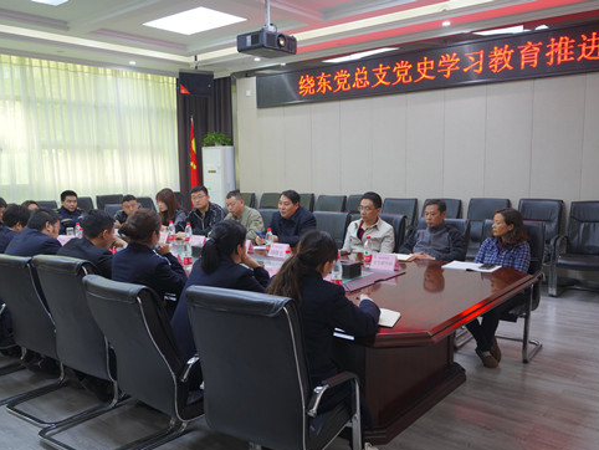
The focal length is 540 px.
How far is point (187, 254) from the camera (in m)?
4.010
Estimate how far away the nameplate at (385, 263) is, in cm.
403.5
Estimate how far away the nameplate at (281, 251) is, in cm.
453.7
